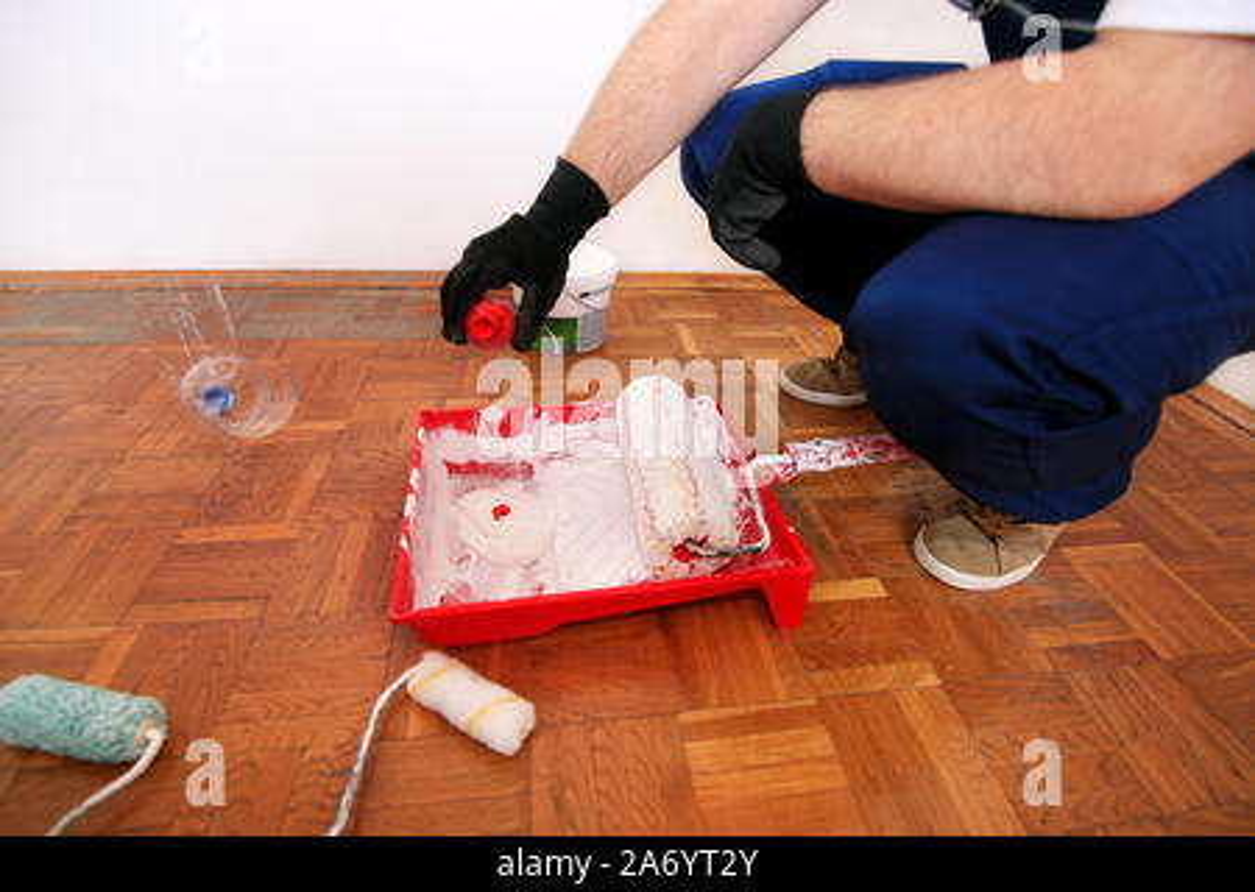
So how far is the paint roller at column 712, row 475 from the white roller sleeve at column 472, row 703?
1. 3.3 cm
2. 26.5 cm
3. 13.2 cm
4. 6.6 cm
2.

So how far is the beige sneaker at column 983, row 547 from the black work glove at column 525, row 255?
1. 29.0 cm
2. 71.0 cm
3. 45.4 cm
3.

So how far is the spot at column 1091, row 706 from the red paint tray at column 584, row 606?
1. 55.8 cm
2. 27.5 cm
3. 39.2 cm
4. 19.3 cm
3.

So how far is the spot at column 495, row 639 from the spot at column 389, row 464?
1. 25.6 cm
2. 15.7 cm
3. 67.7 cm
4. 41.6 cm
1.

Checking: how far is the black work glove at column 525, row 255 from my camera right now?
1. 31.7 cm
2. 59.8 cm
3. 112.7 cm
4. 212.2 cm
2.

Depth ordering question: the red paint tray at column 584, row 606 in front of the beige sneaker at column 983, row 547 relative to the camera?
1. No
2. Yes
2.

